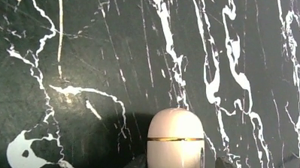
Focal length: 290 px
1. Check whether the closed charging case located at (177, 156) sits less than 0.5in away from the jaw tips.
No
